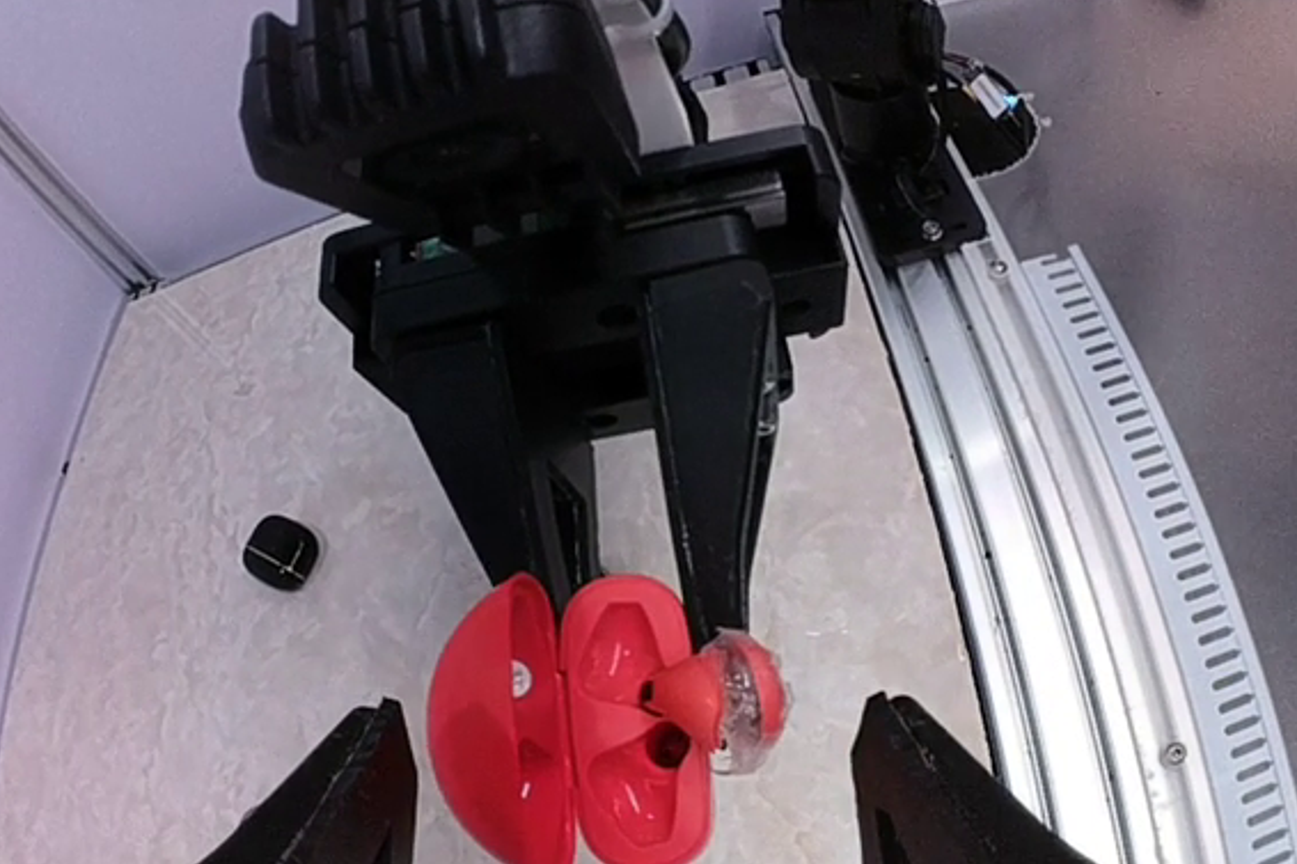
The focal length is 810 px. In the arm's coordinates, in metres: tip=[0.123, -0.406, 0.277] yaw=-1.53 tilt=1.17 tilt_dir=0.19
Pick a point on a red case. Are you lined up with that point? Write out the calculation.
Red case: at (555, 759)
Where the gripper would land if lowered straight down: (679, 766)
Gap right in the image ≈ -0.016 m
Gap up in the image ≈ 0.001 m
Image right, in the arm's axes = (cos(yaw), sin(yaw)) = (cos(-1.53), sin(-1.53)) = (0.041, -0.999)
Image up, in the arm's axes = (-sin(yaw), cos(yaw)) = (0.999, 0.041)
Move = gap right × image right + gap up × image up = -0.016 × (0.041, -0.999) + 0.001 × (0.999, 0.041) = (0.000, 0.016) m
Target = tip + move = (0.123, -0.406) + (0.000, 0.016) = (0.123, -0.390) m
Length of the move = √(0.000² + 0.016²) = 0.016 m
Lined up (within 0.02 m)? 0.016 < 0.02, so yes
